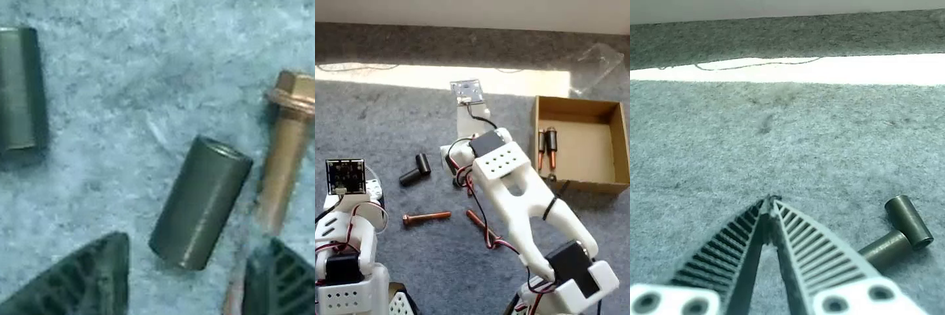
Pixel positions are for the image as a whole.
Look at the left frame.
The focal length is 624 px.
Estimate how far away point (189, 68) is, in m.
0.181
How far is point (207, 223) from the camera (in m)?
0.169
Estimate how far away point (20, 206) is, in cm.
19.0
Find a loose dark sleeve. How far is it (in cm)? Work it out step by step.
Pixel: (200, 203)
Edge pixels: (171, 265), (227, 144)
Size in pixels = √((227 - 171)² + (265 - 144)²) = 133 px
True size ≈ 3.6 cm
Depth = focal length · true size / size in pixels = 624 · 3.6 / 133 = 16.9 cm
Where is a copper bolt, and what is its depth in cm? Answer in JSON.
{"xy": [293, 145], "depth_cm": 16.8}
